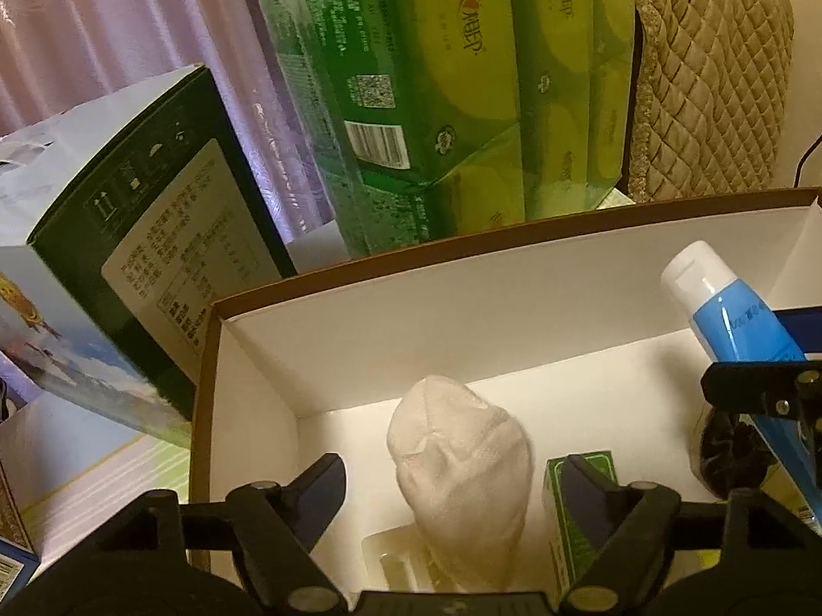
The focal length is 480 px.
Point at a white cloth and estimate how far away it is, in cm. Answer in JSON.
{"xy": [460, 454], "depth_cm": 21.0}
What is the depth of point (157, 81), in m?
0.174
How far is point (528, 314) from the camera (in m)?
0.251
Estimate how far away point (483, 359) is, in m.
0.277
